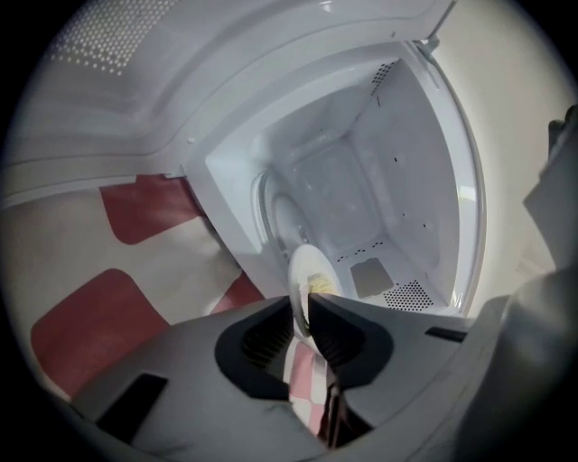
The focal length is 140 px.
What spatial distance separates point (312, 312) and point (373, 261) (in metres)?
0.258

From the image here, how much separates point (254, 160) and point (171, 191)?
0.327 ft

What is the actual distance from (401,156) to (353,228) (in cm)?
22.1

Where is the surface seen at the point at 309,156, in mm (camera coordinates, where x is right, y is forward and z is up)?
(30, 297, 167)

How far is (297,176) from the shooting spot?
0.321 metres

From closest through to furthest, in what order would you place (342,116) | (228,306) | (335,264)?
(228,306), (342,116), (335,264)

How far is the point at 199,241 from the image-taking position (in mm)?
107

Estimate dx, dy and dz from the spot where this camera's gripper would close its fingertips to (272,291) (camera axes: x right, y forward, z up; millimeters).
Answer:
(-31, 12, -8)

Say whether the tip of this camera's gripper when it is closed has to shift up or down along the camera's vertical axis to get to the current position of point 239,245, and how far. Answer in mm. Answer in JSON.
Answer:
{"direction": "up", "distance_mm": 38}

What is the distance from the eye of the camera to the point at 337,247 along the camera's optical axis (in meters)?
0.375

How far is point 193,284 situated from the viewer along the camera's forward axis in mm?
88

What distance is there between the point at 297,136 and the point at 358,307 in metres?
0.260

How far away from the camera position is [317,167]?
30.9 centimetres

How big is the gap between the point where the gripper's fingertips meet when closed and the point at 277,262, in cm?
3.6

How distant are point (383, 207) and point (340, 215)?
0.108 m

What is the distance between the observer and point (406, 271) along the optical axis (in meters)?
0.208

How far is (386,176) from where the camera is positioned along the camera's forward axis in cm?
22.6

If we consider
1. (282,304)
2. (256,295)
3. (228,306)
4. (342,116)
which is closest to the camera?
(282,304)

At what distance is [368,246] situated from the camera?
0.341 meters

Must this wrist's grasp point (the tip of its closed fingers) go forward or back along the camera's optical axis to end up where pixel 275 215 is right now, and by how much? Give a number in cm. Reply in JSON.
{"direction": "forward", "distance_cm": 4.9}

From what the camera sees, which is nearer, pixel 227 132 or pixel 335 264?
pixel 227 132

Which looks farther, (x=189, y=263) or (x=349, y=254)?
(x=349, y=254)

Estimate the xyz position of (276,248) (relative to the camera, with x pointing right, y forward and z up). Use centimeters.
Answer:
(-1.9, 13.2, -2.1)

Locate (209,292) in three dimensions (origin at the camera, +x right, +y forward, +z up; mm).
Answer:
(-73, 97, -55)

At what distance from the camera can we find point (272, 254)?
0.123 meters

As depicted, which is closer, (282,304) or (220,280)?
(282,304)

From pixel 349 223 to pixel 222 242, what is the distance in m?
0.306
